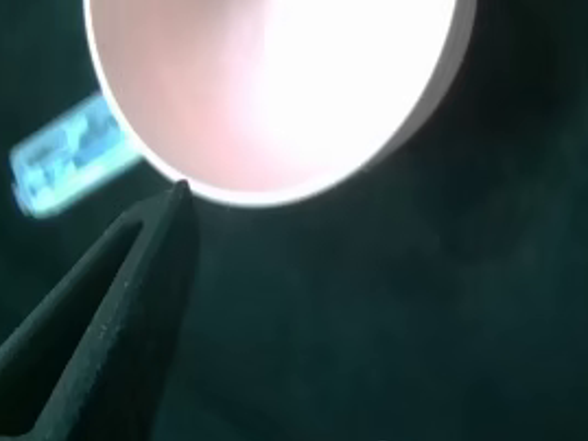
distance from camera to the spot at column 492, row 1 in centimetres?
26.3
please estimate depth for the bowl at column 278, row 14
(Unit: centimetres)
30.2
What's the distance to the spot at column 180, row 394 from the camera position in centimetres?
36.6
What's the z-distance of the spot at column 49, row 273 from the camera in centimetres?
41.1
Let me check the distance from the bowl at column 278, row 14 to the spot at column 49, row 273. (Unit: centimetres)
20.3
